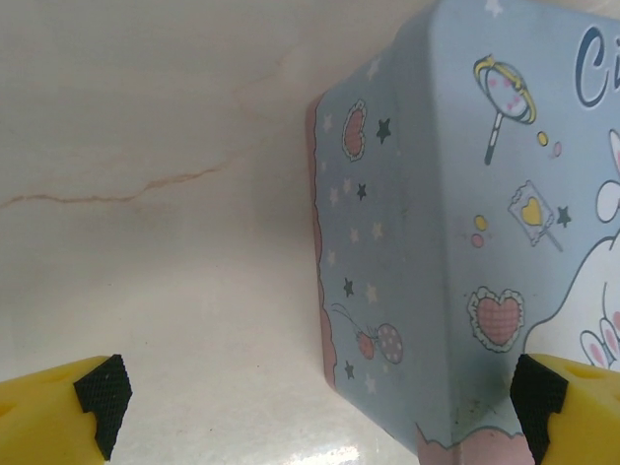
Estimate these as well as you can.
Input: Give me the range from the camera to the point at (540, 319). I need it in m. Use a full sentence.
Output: The estimated depth of the point at (540, 319) from the camera is 0.095 m.
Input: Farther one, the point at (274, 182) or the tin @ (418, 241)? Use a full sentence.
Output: Of the two, the point at (274, 182) and the tin @ (418, 241), the farther is the point at (274, 182).
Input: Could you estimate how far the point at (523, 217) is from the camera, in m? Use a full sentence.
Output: Measured from the camera, the point at (523, 217) is 0.093 m away.
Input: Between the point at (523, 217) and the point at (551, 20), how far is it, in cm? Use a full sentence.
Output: A string stretched from the point at (551, 20) to the point at (523, 217) would measure 5.1 cm.
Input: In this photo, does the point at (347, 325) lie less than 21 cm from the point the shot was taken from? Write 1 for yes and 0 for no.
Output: 1
